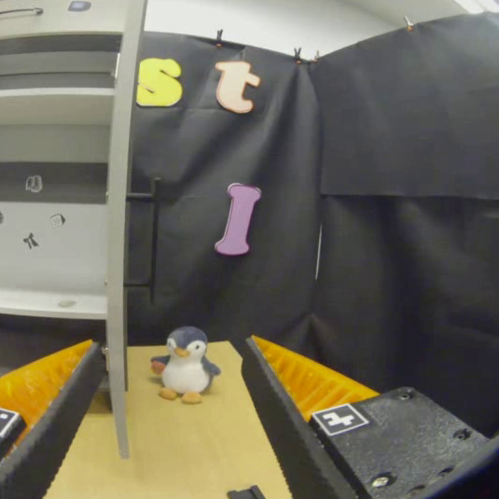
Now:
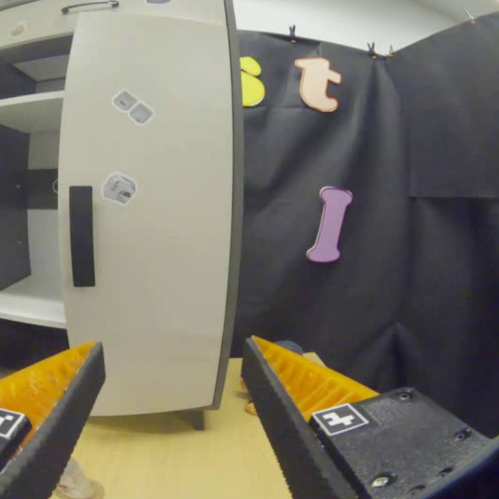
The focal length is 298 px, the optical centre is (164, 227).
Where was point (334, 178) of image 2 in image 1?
[244, 176]
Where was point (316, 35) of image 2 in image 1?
[242, 39]
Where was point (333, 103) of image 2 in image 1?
[248, 105]
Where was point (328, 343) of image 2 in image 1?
[243, 333]
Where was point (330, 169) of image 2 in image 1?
[241, 167]
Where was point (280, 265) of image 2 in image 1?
[190, 257]
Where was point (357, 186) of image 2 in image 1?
[268, 183]
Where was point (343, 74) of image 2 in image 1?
[263, 77]
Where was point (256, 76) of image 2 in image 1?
[176, 77]
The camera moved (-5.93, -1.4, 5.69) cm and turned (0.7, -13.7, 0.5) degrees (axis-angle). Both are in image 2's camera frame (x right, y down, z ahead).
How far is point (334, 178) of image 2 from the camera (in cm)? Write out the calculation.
Same point in image 1: (244, 176)
Lens distortion: too large to triangulate
Depth by eye ≈ 92.0 cm
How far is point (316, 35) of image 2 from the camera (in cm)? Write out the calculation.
Same point in image 1: (242, 39)
Lens distortion: too large to triangulate
Depth by eye ≈ 85.0 cm
